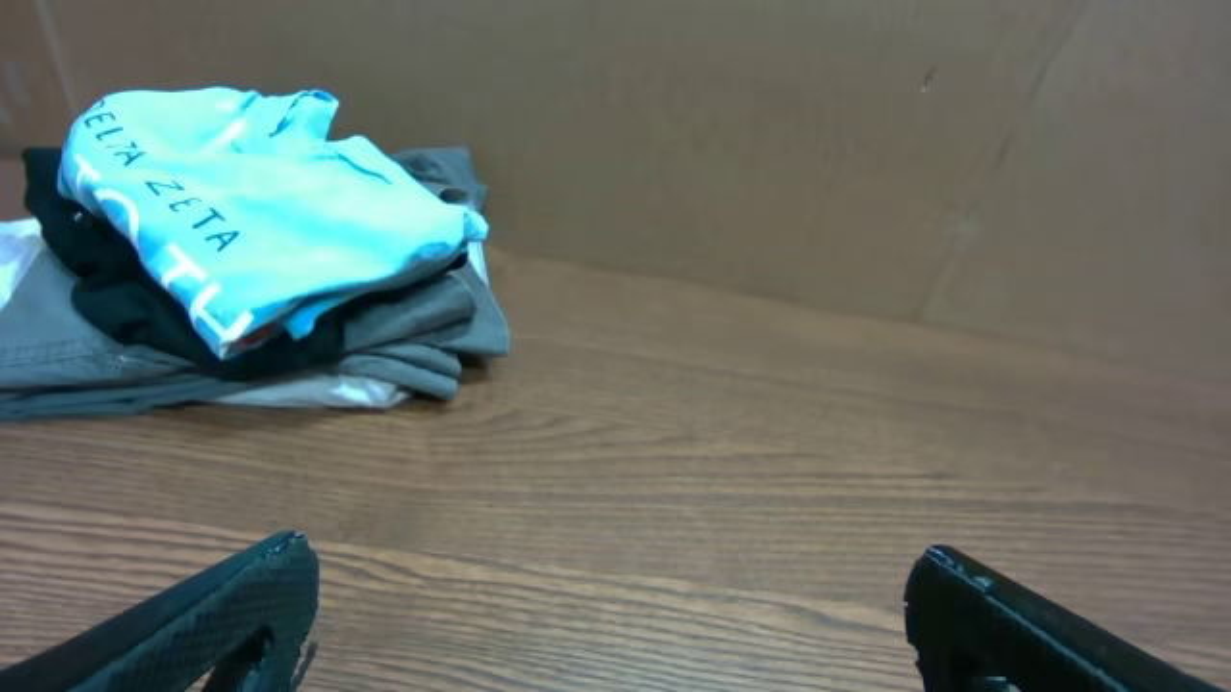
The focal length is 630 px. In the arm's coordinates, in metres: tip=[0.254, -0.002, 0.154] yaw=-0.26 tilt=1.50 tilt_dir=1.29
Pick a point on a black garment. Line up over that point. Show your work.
Black garment: at (122, 298)
Spot straight below the gripper: below the image
Gap right in the image ≈ -0.231 m
Gap up in the image ≈ 0.216 m
Image right, in the arm's axes = (cos(yaw), sin(yaw)) = (cos(-0.26), sin(-0.26)) = (0.966, -0.257)
Image up, in the arm's axes = (-sin(yaw), cos(yaw)) = (0.257, 0.966)
Move = gap right × image right + gap up × image up = -0.231 × (0.966, -0.257) + 0.216 × (0.257, 0.966) = (-0.168, 0.268) m
Goal = tip + move = (0.254, -0.002) + (-0.168, 0.268) = (0.086, 0.266) m
Length of the move = √((-0.168)² + 0.268²) = 0.316 m
Lined up before the move (within 0.02 m)? 0.316 ≥ 0.02, so no
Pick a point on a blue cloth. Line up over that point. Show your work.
Blue cloth: at (276, 220)
Spot straight below the gripper: below the image
Gap right in the image ≈ -0.169 m
Gap up in the image ≈ 0.249 m
Image right, in the arm's axes = (cos(yaw), sin(yaw)) = (cos(-0.26), sin(-0.26)) = (0.966, -0.257)
Image up, in the arm's axes = (-sin(yaw), cos(yaw)) = (0.257, 0.966)
Move = gap right × image right + gap up × image up = -0.169 × (0.966, -0.257) + 0.249 × (0.257, 0.966) = (-0.099, 0.284) m
Goal = tip + move = (0.254, -0.002) + (-0.099, 0.284) = (0.155, 0.282) m
Length of the move = √((-0.099)² + 0.284²) = 0.301 m
Lined up before the move (within 0.02 m)? 0.301 ≥ 0.02, so no
